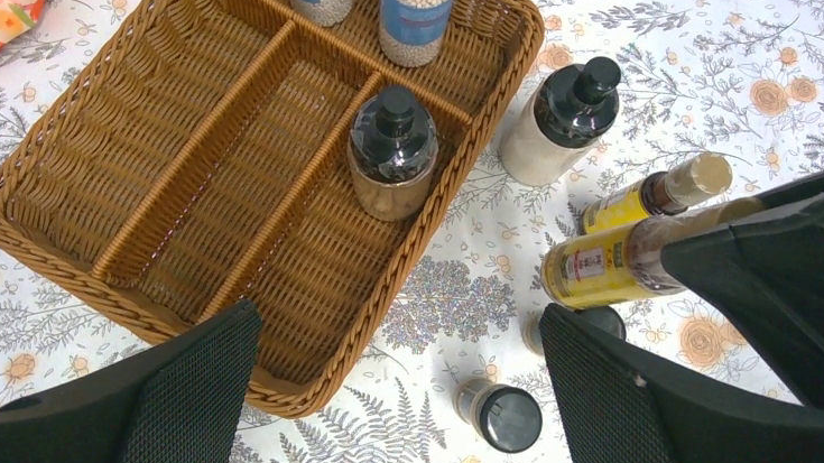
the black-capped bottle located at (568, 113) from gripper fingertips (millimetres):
248
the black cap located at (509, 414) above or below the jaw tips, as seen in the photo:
below
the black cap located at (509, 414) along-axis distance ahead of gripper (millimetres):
35
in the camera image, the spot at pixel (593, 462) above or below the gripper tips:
below
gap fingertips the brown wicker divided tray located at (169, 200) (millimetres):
297
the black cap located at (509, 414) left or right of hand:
right
